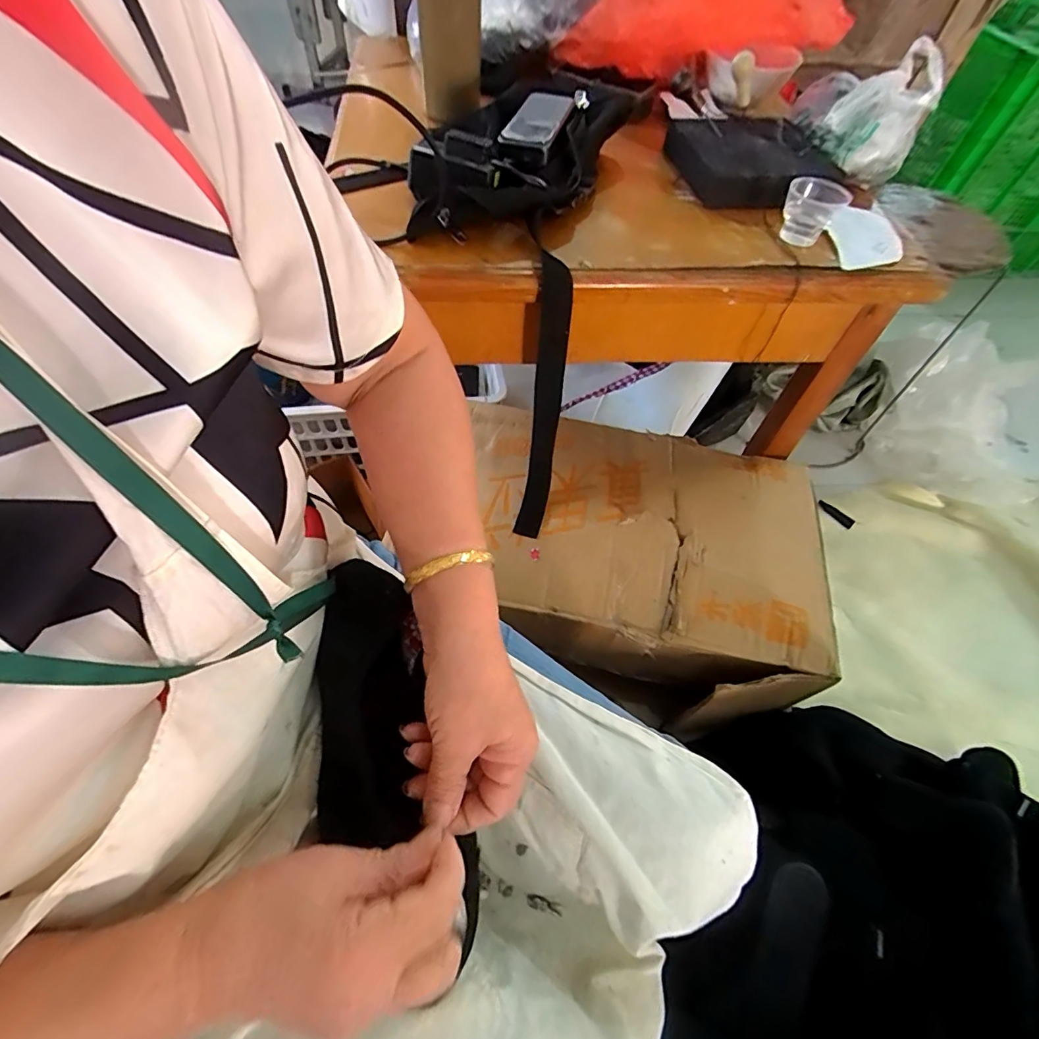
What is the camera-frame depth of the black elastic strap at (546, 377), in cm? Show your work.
Opposite edges: (559, 259), (530, 539)
Real size parallel to the image plane ≈ 30.3 cm
Apparent size = √((559 - 530)² + (539 - 259)²) = 281 px
Focal length ≈ 500 px
Distance from the camera = focal length · real size / apparent size = 500 · 30.3 / 281 = 53.9 cm
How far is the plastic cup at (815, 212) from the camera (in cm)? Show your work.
Opposite edges: (784, 201), (851, 201)
Real size parallel to the image plane ≈ 6.5 cm
Apparent size = 851 - 784 = 67 px
Distance from the camera = focal length · real size / apparent size = 500 · 6.5 / 67 = 48.5 cm
